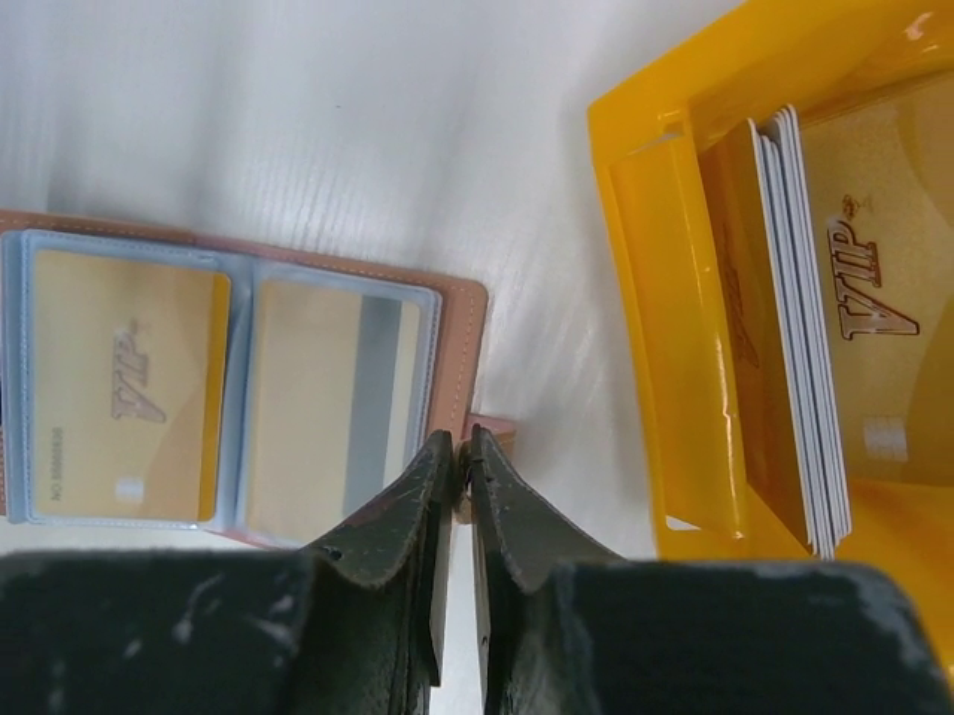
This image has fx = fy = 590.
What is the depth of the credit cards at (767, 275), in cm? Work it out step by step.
True size ≈ 8.5 cm
Edges: (746, 124), (806, 548)
Size in the image = sqrt((806 - 746)^2 + (548 - 124)^2) = 428 px
Depth = focal length * true size / size in the image = 590 * 8.5 / 428 = 11.7 cm
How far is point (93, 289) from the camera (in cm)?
17.4
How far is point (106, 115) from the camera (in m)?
0.19
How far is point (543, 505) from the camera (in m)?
0.10
